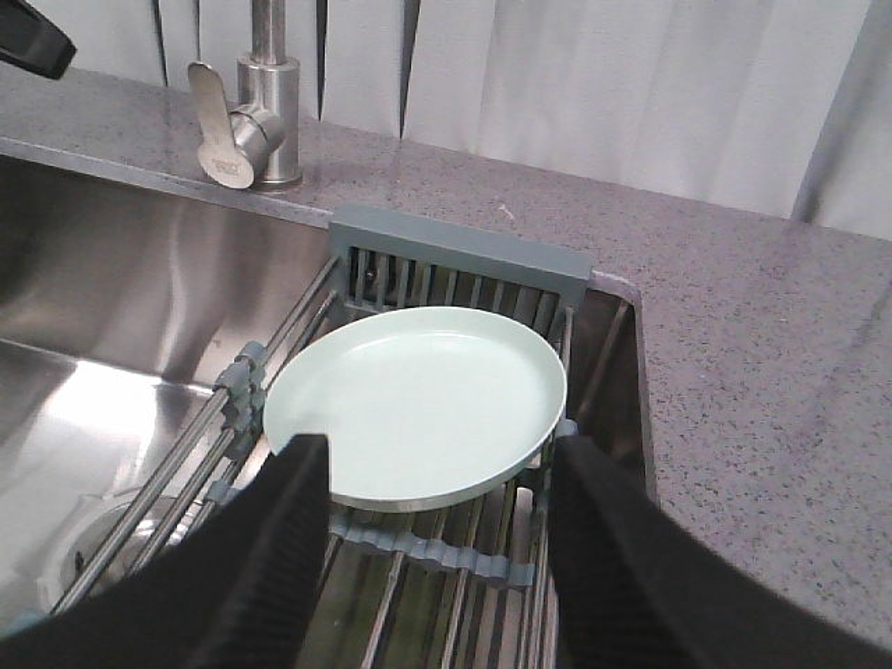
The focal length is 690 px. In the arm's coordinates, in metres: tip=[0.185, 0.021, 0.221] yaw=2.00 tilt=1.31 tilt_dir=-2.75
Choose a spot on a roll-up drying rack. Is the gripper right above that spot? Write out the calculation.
Roll-up drying rack: pixel (446, 551)
Spot straight below the gripper: below the image
Error right in the image ≈ 0.034 m
Error up in the image ≈ 0.143 m
Image right, in the arm's axes = (cos(yaw), sin(yaw)) = (cos(2.00), sin(2.00)) = (-0.416, 0.909)
Image up, in the arm's axes = (-sin(yaw), cos(yaw)) = (-0.909, -0.416)
Move = error right × image right + error up × image up = 0.034 × (-0.416, 0.909) + 0.143 × (-0.909, -0.416) = (-0.144, -0.029) m
Goal = tip + move = (0.185, 0.021) + (-0.144, -0.029) = (0.041, -0.008) m
Length of the move = √((-0.144)² + (-0.029)²) = 0.147 m
Lined up (within 0.02 m)? 0.147 ≥ 0.02, so no
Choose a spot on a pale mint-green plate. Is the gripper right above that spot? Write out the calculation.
Pale mint-green plate: pixel (420, 399)
Spot straight below the gripper: below the image
Error right in the image ≈ 0.015 m
Error up in the image ≈ 0.243 m
Image right, in the arm's axes = (cos(yaw), sin(yaw)) = (cos(2.00), sin(2.00)) = (-0.416, 0.909)
Image up, in the arm's axes = (-sin(yaw), cos(yaw)) = (-0.909, -0.416)
Move = error right × image right + error up × image up = 0.015 × (-0.416, 0.909) + 0.243 × (-0.909, -0.416) = (-0.227, -0.087) m
Goal = tip + move = (0.185, 0.021) + (-0.227, -0.087) = (-0.042, -0.066) m
Length of the move = √((-0.227)² + (-0.087)²) = 0.243 m
Lined up (within 0.02 m)? 0.243 ≥ 0.02, so no
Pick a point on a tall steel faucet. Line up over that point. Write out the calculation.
Tall steel faucet: pixel (258, 105)
Spot straight below the gripper: below the image
Error right in the image ≈ -0.121 m
Error up in the image ≈ 0.414 m
Image right, in the arm's axes = (cos(yaw), sin(yaw)) = (cos(2.00), sin(2.00)) = (-0.416, 0.909)
Image up, in the arm's axes = (-sin(yaw), cos(yaw)) = (-0.909, -0.416)
Move = error right × image right + error up × image up = -0.121 × (-0.416, 0.909) + 0.414 × (-0.909, -0.416) = (-0.326, -0.282) m
Goal = tip + move = (0.185, 0.021) + (-0.326, -0.282) = (-0.141, -0.261) m
Length of the move = √((-0.326)² + (-0.282)²) = 0.431 m
Lined up to begin with (within 0.02 m)? 0.431 ≥ 0.02, so no
